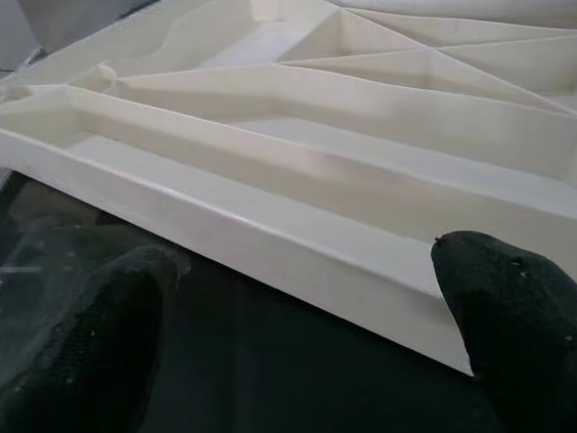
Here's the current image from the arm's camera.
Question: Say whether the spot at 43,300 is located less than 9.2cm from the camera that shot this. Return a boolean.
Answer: False

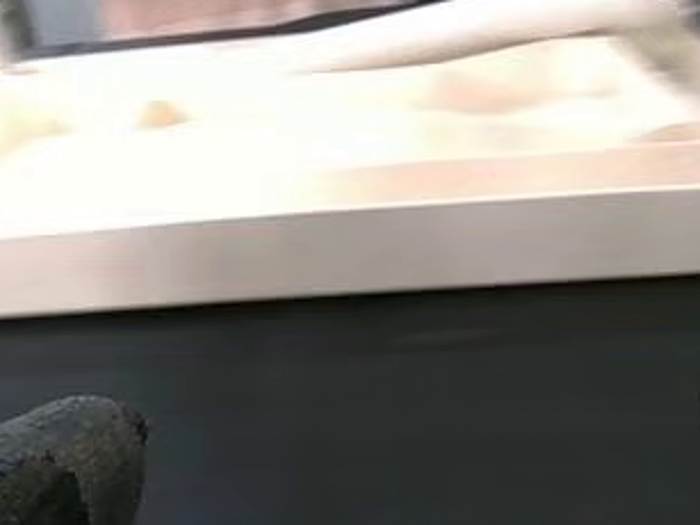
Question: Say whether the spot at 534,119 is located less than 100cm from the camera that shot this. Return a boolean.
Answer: True

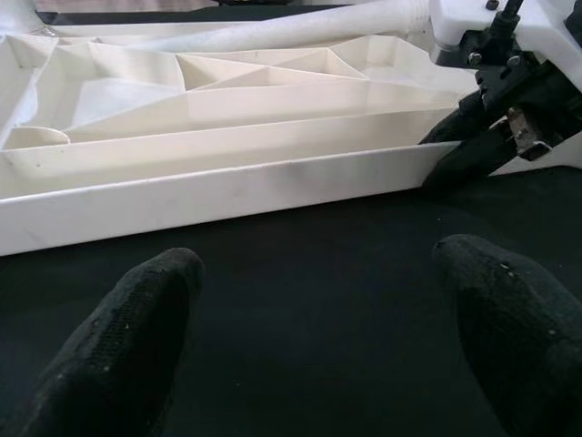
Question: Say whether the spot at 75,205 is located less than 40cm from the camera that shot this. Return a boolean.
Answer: True

